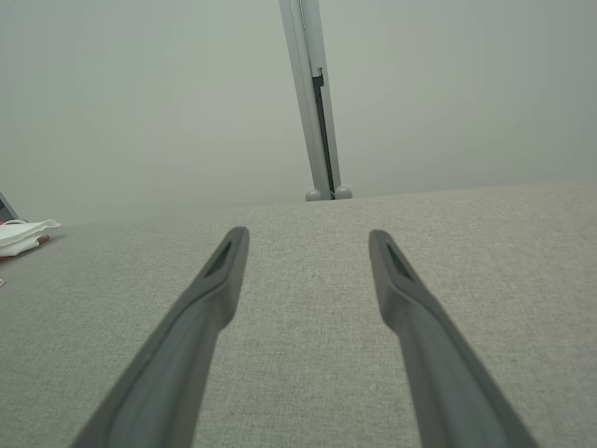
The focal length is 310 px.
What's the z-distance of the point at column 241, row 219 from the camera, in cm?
roughly 40.7 cm
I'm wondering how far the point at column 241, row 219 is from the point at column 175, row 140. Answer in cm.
roughly 40.9 cm
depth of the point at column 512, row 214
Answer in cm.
roughly 30.3 cm
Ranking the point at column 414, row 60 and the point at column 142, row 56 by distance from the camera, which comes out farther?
the point at column 142, row 56
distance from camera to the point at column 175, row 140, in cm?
roughly 70.7 cm
